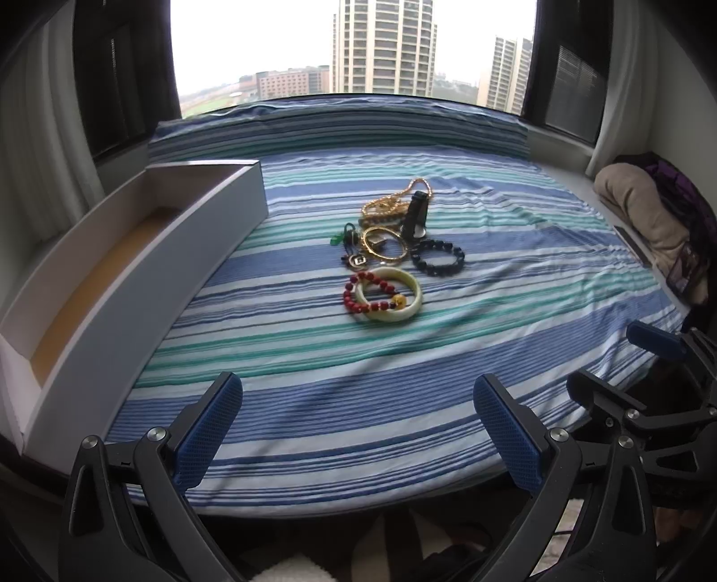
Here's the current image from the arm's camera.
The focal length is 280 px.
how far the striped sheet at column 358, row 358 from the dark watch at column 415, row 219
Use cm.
~20.9 cm
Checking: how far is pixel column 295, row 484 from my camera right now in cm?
~18.3 cm
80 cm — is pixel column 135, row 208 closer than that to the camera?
yes
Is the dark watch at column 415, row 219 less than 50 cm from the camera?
yes
